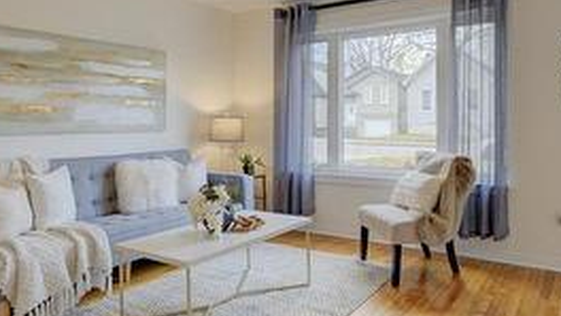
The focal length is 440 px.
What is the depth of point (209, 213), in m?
2.582
